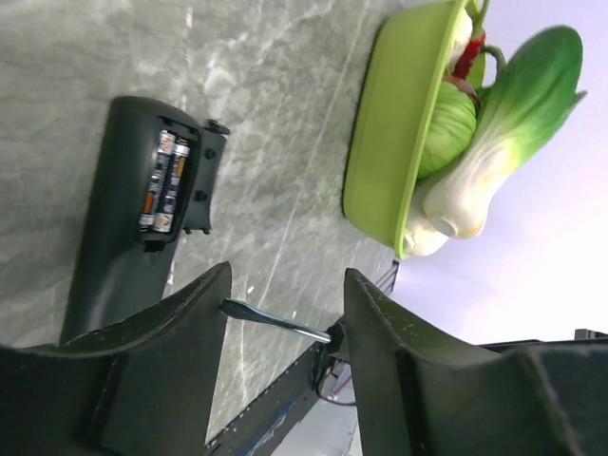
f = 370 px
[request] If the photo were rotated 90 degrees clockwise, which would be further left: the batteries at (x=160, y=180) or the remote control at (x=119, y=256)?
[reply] the remote control
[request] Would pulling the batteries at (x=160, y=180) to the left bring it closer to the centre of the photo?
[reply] no
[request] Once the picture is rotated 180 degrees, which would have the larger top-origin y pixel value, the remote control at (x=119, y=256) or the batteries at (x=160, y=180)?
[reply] the batteries
